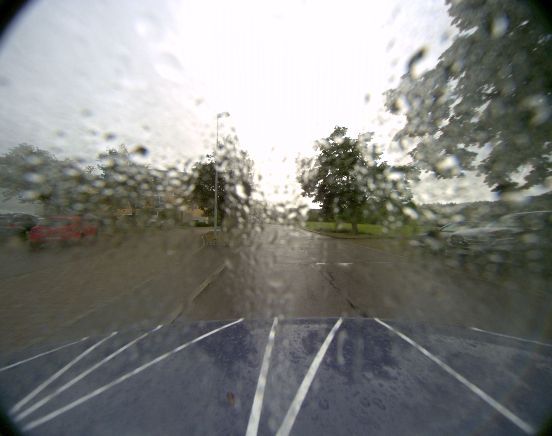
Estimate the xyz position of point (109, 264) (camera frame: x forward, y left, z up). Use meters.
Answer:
(6.99, 6.03, -1.59)

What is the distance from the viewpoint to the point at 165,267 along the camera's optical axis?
21.6 feet

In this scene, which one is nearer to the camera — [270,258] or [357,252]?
[270,258]

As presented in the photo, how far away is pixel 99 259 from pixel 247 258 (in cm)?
573

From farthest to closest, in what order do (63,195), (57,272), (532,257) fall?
(63,195) → (57,272) → (532,257)

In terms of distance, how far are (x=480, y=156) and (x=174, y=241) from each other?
14828 millimetres

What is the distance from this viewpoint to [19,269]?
6356mm

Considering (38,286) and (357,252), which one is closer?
(38,286)

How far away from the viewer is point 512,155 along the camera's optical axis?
164 inches

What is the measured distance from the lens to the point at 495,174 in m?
6.65

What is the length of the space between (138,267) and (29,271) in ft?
10.1

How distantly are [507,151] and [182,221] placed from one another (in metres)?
35.3

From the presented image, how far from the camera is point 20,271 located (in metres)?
6.07

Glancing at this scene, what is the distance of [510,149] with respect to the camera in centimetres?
415

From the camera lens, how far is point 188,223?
3258cm

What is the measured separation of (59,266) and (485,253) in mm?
13176

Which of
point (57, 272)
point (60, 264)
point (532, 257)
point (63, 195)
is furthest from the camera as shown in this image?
point (63, 195)

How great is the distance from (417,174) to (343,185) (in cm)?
499

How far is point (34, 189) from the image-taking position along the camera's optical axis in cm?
1618

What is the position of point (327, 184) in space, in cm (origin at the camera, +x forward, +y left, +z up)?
(1592, -413, 293)

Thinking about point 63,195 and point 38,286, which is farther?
point 63,195

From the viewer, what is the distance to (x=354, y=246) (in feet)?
35.5

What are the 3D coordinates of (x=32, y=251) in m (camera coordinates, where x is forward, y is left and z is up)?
(8.88, 11.19, -1.45)
